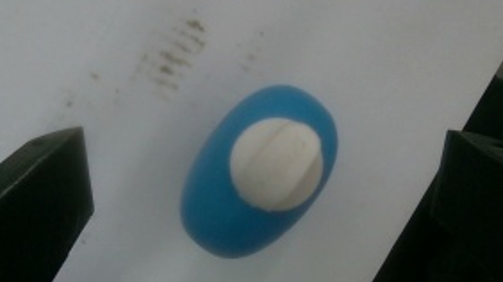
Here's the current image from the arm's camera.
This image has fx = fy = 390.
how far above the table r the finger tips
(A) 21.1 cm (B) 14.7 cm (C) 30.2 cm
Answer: A
